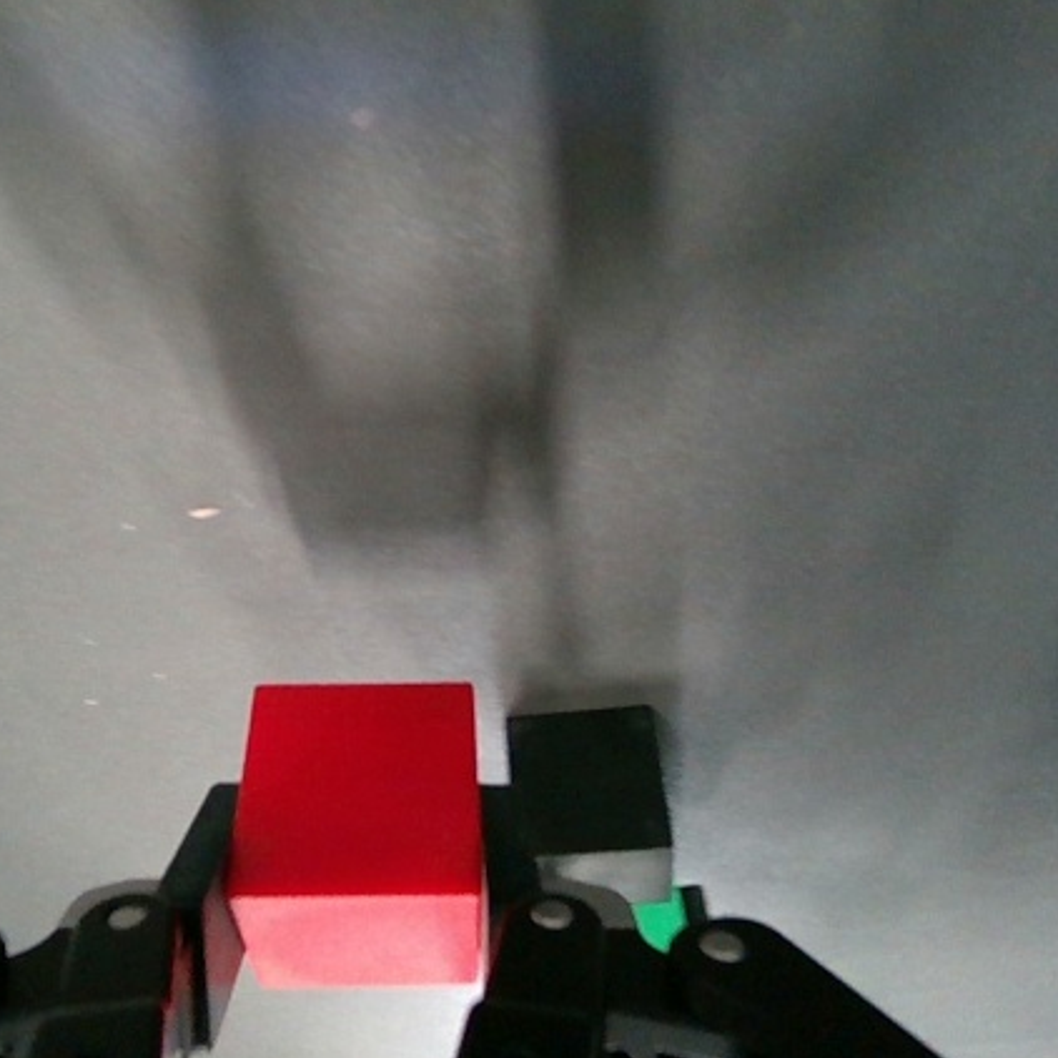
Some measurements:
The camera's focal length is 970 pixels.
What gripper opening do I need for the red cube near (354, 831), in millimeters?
Approximately 34 mm.

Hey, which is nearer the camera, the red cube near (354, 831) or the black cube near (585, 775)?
The red cube, I think.

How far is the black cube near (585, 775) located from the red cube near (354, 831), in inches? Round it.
About 4 in apart.

